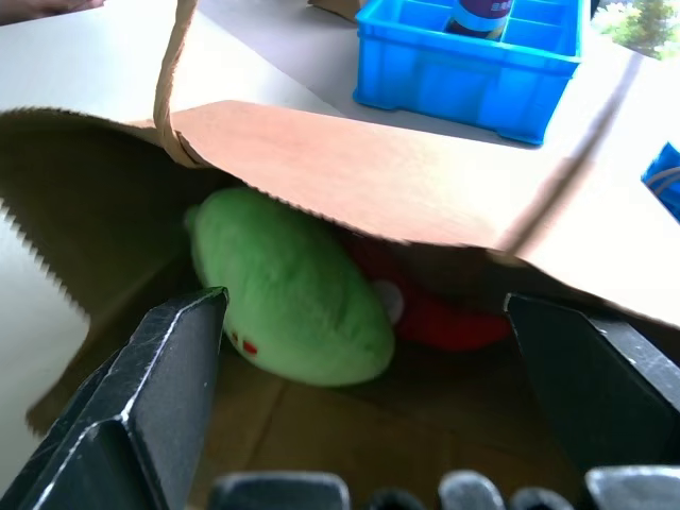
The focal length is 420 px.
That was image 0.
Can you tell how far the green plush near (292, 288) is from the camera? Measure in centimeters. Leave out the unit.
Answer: 14.8
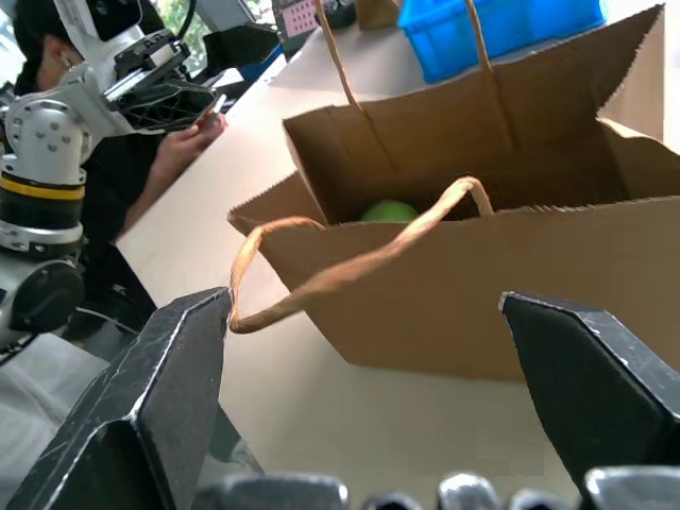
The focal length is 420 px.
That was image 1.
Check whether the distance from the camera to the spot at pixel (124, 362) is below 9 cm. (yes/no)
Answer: yes
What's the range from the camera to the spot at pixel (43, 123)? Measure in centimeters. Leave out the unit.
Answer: 30.3
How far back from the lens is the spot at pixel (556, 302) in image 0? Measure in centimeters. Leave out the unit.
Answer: 8.3
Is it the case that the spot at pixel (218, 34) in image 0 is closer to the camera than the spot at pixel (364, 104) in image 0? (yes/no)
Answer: no
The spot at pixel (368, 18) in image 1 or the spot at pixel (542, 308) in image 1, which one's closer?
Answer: spot at pixel (542, 308) in image 1
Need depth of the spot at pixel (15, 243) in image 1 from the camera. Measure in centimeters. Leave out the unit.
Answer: 33.1
